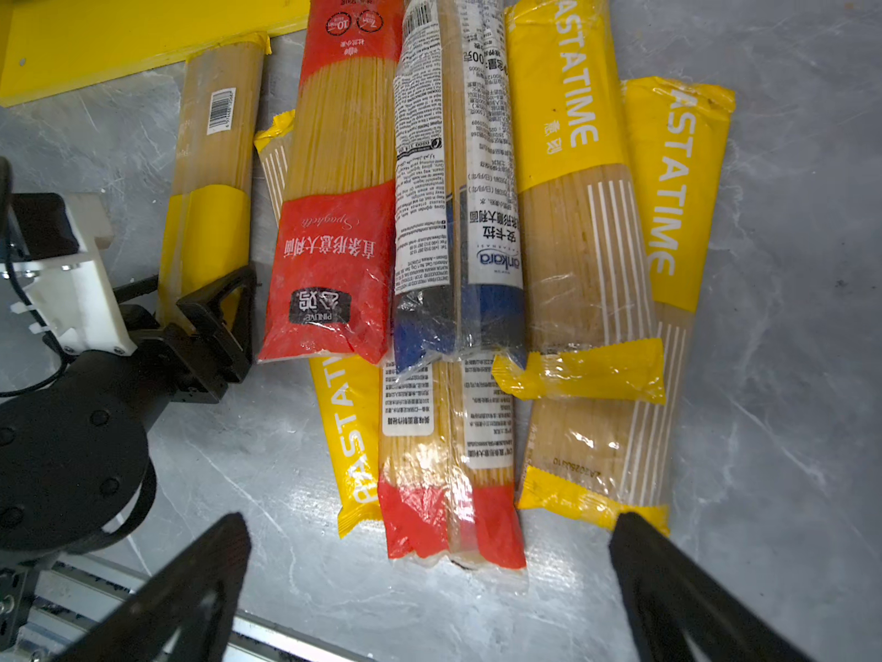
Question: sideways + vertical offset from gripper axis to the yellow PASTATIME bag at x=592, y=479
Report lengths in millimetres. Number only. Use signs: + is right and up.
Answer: 95, -83

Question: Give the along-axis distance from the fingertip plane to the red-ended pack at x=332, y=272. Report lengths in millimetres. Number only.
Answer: 158

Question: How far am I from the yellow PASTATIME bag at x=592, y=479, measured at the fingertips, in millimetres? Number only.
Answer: 153

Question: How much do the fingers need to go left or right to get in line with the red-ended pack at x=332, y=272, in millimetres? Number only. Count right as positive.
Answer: -57

